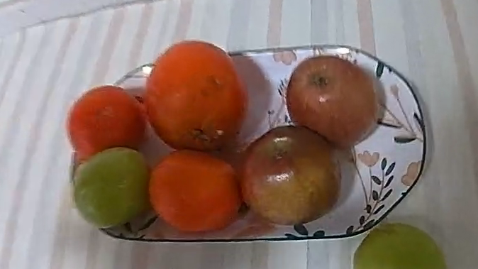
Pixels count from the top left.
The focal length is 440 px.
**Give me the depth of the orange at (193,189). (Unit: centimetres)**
about 26.9 centimetres

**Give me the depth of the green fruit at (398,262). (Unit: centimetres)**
about 25.1 centimetres

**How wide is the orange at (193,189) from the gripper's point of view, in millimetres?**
about 59 millimetres

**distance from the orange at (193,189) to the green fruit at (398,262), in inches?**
about 5.2 inches

